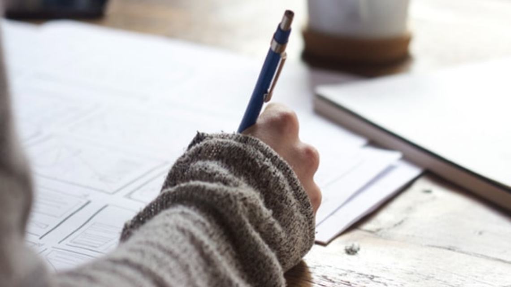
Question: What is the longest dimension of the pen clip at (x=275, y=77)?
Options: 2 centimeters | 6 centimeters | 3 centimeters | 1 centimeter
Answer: 3 centimeters

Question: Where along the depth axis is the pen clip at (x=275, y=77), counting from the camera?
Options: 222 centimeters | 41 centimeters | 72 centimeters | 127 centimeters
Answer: 72 centimeters

